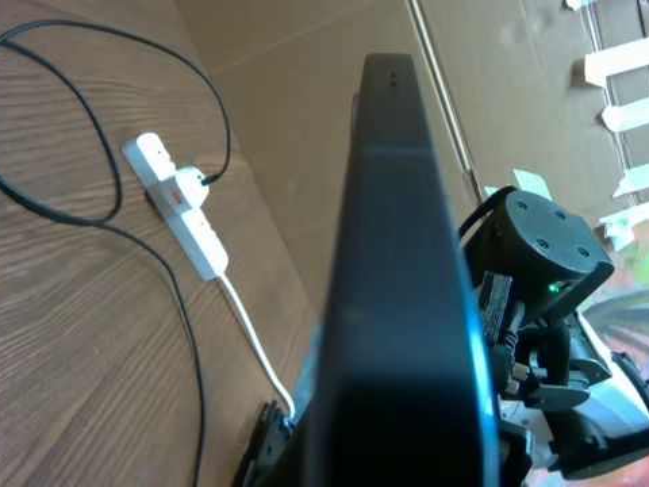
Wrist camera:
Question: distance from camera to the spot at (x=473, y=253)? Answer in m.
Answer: 0.232m

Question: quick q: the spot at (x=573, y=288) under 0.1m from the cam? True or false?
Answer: False

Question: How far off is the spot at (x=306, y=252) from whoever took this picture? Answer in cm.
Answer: 100.7cm

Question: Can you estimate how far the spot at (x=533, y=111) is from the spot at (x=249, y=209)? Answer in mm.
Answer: 595mm

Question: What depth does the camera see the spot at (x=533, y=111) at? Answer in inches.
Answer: 33.2in

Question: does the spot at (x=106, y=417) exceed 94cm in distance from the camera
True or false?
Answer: False

